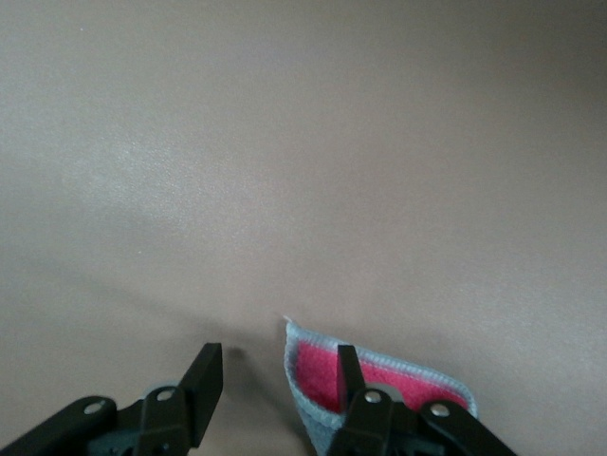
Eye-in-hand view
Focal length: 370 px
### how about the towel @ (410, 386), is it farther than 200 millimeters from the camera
no

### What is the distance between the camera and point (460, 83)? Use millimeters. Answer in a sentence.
Point (460, 83) lies at roughly 188 millimeters from the camera.

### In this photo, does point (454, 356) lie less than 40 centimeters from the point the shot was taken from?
yes

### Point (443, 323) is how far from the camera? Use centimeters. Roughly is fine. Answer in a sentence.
Looking through the camera, point (443, 323) is about 17 centimeters away.

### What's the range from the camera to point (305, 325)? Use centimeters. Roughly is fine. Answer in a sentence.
Seen from the camera, point (305, 325) lies at a depth of 17 centimeters.

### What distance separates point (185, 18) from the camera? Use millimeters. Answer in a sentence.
In this image, the depth of point (185, 18) is roughly 188 millimeters.

